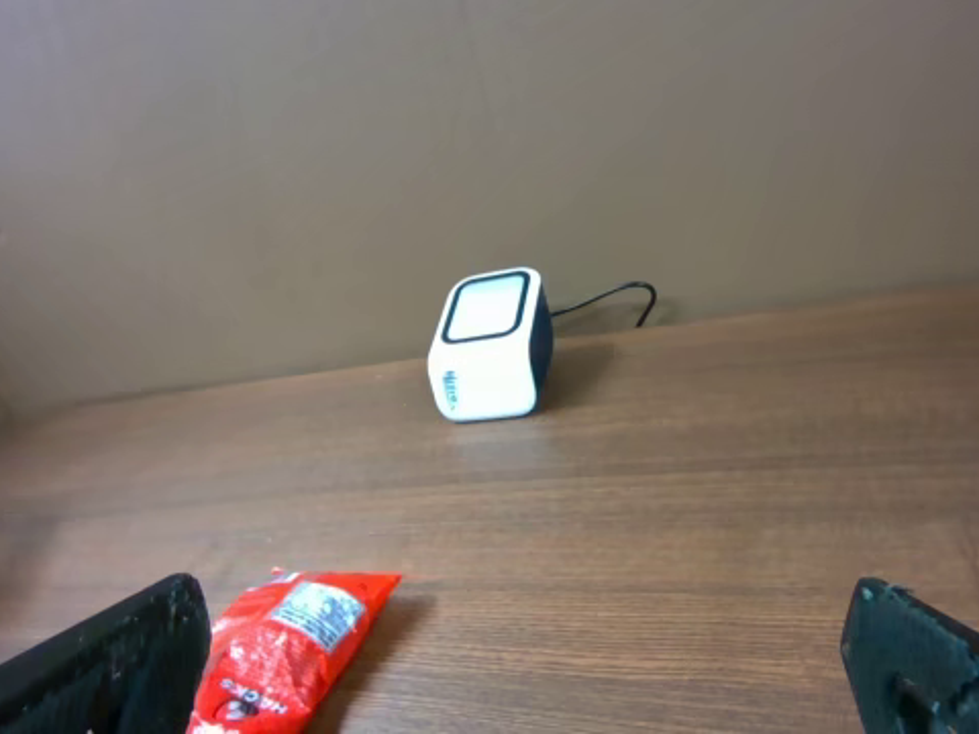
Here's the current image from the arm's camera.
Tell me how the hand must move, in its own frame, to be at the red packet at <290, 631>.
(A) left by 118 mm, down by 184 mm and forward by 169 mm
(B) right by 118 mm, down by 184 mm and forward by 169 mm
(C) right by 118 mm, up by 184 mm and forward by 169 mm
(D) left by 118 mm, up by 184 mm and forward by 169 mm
(A) left by 118 mm, down by 184 mm and forward by 169 mm
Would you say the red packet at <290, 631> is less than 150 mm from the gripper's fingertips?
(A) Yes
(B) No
(B) No
